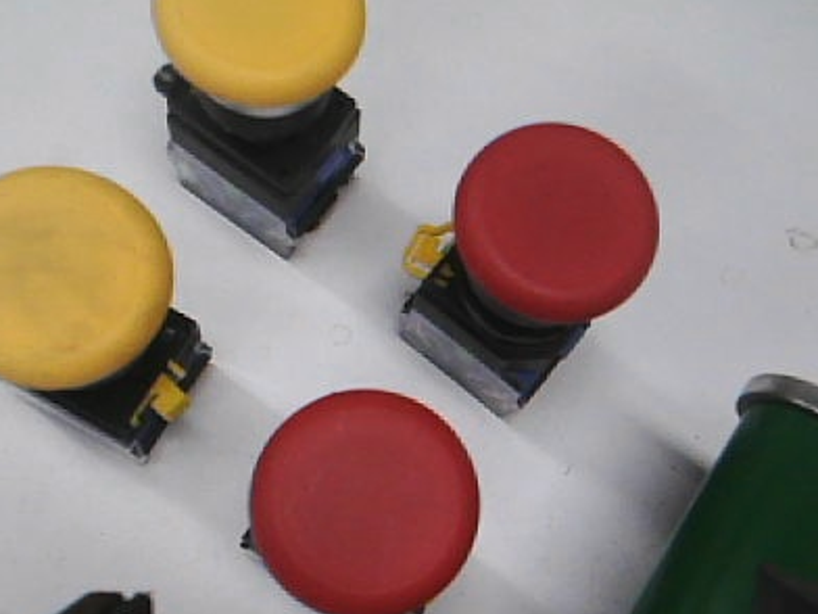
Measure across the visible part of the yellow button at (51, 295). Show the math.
Physical size ≈ 3.8 cm
Endpoints: (51, 168), (51, 389)
Size in pixels = 389 − 168 = 221 px
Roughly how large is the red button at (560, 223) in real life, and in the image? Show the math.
Physical size ≈ 3.8 cm
Endpoints: (455, 223), (658, 223)
Size in pixels = 658 − 455 = 203 px
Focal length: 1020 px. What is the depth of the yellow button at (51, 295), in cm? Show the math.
Distance from the camera = focal length × physical size / size in pixels = 1020 × 3.8 / 221 = 17.5 cm
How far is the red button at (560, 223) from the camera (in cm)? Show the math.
Distance from the camera = focal length × physical size / size in pixels = 1020 × 3.8 / 203 = 19.1 cm
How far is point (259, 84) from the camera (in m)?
0.183
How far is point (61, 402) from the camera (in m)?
0.201
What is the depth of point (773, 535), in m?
0.183
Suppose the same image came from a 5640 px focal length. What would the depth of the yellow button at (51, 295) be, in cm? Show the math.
Distance from the camera = focal length × physical size / size in pixels = 5640 × 3.8 / 221 = 97.0 cm
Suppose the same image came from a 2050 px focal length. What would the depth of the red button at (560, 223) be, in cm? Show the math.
Distance from the camera = focal length × physical size / size in pixels = 2050 × 3.8 / 203 = 38.4 cm
